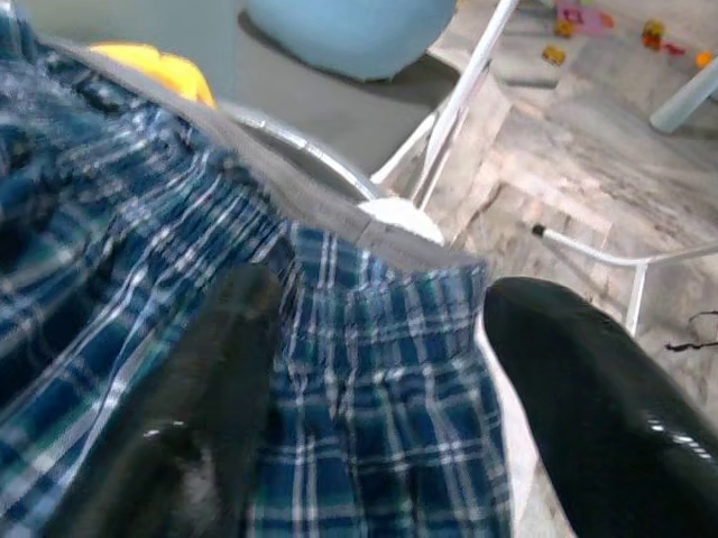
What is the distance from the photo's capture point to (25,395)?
3.79 inches

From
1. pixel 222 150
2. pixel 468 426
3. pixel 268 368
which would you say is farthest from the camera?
pixel 222 150

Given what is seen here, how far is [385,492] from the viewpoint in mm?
110

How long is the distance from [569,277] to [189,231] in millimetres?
1050

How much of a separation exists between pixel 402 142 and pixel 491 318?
1.690 feet

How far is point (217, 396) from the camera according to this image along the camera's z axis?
6.3 centimetres

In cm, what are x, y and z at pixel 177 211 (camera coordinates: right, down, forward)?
(-5.8, -1.8, 14.2)

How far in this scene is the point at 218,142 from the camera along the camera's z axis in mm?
187

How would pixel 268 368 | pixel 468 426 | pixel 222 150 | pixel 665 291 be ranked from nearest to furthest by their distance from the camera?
pixel 268 368 < pixel 468 426 < pixel 222 150 < pixel 665 291

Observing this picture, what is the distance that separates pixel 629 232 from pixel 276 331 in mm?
1294

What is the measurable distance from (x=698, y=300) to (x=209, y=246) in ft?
4.12

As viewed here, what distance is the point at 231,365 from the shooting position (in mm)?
69

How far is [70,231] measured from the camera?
0.12 m

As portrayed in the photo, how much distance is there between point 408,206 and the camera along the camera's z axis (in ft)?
0.87

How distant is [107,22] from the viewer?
0.29 meters

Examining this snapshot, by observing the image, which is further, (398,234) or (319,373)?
(398,234)

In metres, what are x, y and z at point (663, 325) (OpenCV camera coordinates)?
(0.677, 0.129, 1.026)

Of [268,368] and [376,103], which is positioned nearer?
[268,368]

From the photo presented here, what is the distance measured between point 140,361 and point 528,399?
9.1 centimetres

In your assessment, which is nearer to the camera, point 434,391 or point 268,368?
point 268,368

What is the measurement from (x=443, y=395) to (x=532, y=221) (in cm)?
108.3

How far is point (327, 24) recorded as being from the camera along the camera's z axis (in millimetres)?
581

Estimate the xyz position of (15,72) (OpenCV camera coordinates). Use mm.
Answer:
(-113, -64, 148)
